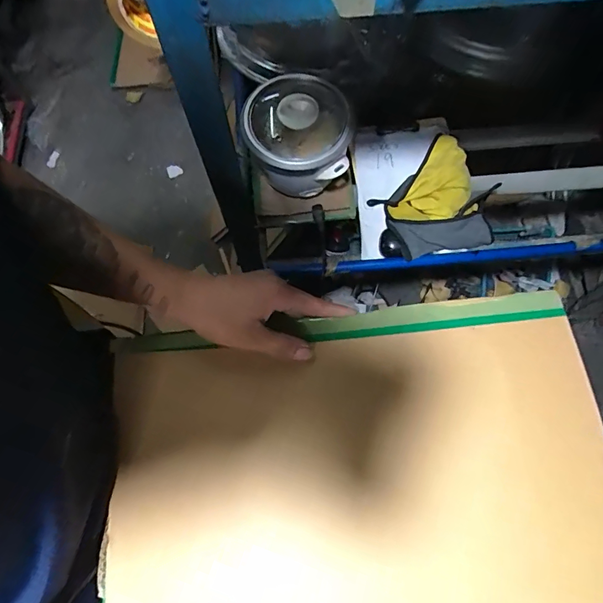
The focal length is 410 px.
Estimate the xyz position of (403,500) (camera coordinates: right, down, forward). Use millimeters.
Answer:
(85, 167, 339)

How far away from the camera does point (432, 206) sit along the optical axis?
845 millimetres

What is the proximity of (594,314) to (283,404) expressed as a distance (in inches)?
59.38

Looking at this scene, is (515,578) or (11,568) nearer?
(11,568)

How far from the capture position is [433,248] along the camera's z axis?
33.64 inches

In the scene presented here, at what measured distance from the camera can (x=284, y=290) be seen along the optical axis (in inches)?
14.79

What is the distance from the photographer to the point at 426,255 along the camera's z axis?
0.836m

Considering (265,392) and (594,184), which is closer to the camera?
(265,392)

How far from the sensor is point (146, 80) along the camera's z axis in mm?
2061

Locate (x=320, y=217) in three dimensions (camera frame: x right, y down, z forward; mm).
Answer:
(39, -178, 868)

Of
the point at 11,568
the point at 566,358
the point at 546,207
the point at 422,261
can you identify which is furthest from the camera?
the point at 546,207

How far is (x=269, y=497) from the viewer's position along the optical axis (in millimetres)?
348

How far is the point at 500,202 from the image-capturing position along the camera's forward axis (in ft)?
5.477

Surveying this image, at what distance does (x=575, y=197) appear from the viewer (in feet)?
5.198

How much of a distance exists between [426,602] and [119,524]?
0.848 ft

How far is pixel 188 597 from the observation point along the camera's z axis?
0.324 m

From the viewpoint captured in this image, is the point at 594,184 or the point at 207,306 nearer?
the point at 207,306

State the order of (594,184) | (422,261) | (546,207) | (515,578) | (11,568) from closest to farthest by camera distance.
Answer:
(11,568)
(515,578)
(422,261)
(594,184)
(546,207)

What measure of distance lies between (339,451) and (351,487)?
3.0cm

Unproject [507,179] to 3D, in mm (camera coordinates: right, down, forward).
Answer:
(477, -282, 946)

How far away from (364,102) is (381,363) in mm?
1102

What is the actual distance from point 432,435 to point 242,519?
0.600ft
